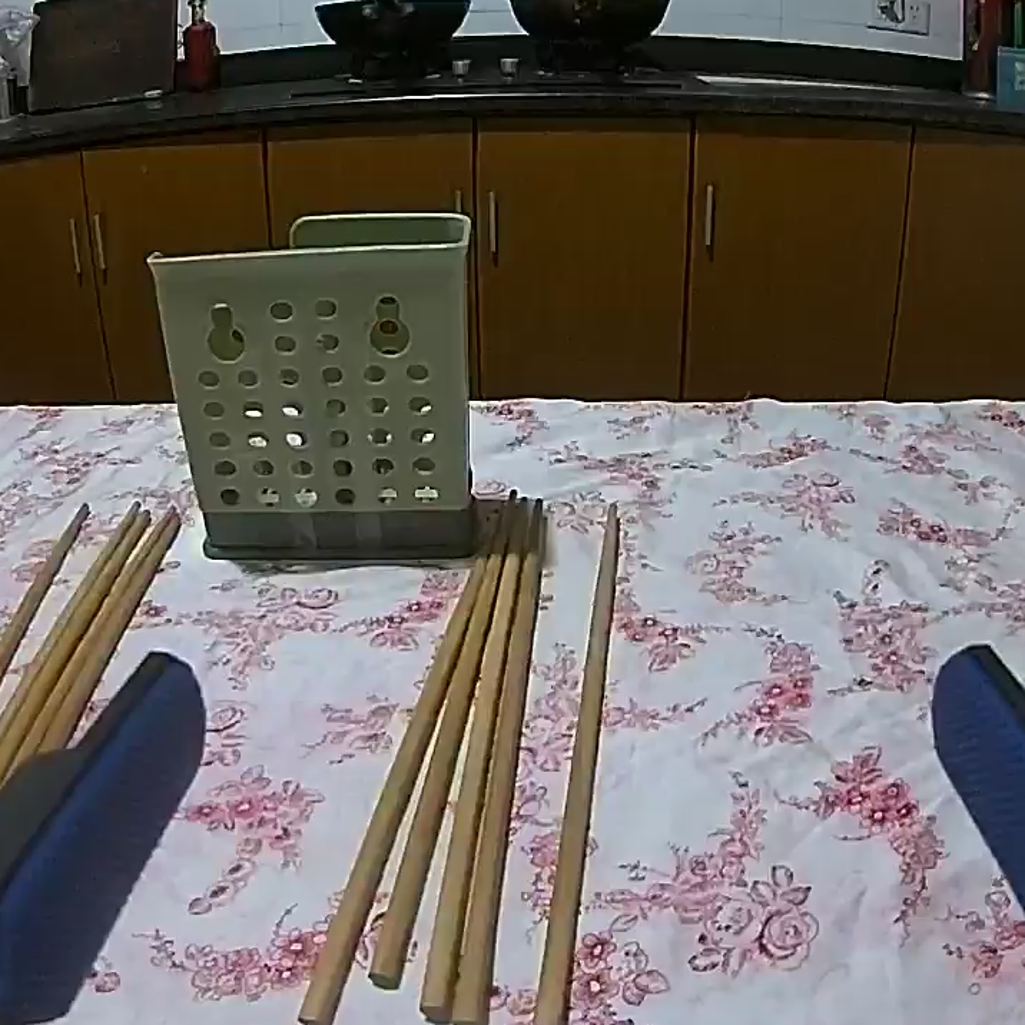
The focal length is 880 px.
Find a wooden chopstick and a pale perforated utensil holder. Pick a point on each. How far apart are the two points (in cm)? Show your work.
Wooden chopstick: pixel (550, 1018), depth ≈ 19.1 cm
Pale perforated utensil holder: pixel (319, 358), depth ≈ 35.5 cm
Difference across the image ≈ 20.7 cm
Depth difference = 35.5 - 19.1 = 16.4 cm
Straight-line distance = √(difference across the image² + depth difference²) = √(20.7² + 16.4²) = 26.4 cm
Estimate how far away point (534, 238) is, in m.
1.559
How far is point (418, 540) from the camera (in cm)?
39.8
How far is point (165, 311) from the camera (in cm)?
34.0
